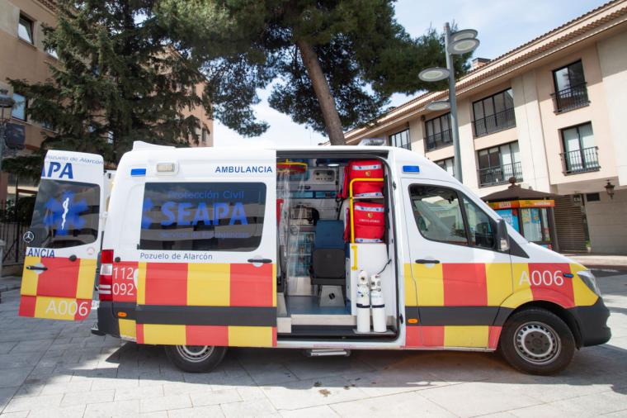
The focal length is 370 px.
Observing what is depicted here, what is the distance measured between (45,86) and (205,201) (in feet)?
40.6

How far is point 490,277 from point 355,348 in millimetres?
1645

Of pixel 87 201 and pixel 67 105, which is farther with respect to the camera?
pixel 67 105

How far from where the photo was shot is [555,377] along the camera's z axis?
401 cm

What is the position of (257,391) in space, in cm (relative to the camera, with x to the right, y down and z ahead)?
(-56, 182, 372)

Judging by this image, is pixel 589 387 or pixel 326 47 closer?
pixel 589 387

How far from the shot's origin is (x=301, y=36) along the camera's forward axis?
1041 centimetres

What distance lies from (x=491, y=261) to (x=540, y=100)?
1854cm

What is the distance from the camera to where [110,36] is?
12805 millimetres

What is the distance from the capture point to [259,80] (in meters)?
13.2

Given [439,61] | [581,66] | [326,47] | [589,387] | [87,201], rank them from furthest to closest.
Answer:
1. [581,66]
2. [326,47]
3. [439,61]
4. [87,201]
5. [589,387]

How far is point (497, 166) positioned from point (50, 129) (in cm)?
2151

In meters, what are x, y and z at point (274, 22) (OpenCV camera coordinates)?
(-1.20, -5.71, 11.40)

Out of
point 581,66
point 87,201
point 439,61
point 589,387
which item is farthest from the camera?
point 581,66

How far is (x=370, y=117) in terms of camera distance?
44.2 feet

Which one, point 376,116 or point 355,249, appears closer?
point 355,249

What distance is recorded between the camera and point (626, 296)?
820 centimetres

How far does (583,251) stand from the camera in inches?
762

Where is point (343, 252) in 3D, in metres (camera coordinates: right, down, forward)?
(0.42, 0.60, 5.12)

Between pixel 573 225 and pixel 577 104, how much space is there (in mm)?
6458

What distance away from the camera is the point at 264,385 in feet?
12.7

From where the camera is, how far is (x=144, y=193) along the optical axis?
4.23 meters

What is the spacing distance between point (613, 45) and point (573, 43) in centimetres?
143
